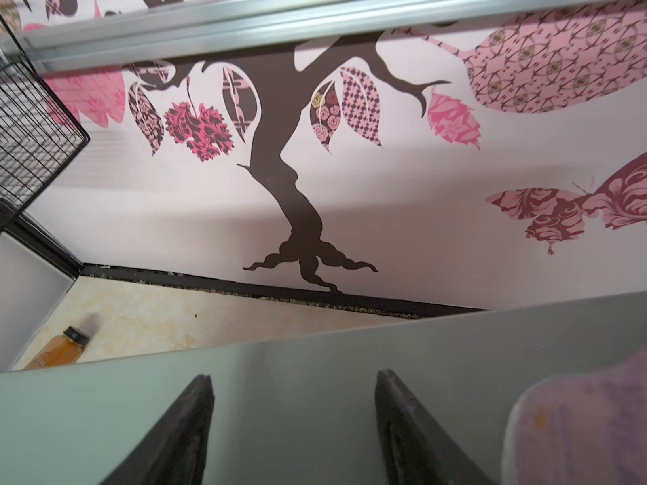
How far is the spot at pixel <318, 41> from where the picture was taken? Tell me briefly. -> Looks like 0.234 m.
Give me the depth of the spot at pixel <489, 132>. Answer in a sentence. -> The depth is 0.290 m.
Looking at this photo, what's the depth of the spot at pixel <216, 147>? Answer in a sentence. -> It's 0.333 m away.
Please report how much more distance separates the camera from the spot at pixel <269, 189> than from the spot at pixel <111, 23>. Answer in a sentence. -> I'd say 0.175 m.
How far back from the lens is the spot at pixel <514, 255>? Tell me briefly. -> Depth: 0.426 m.
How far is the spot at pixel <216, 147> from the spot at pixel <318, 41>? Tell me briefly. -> Looks like 0.175 m.
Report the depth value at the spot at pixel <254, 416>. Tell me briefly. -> Estimated at 0.102 m.
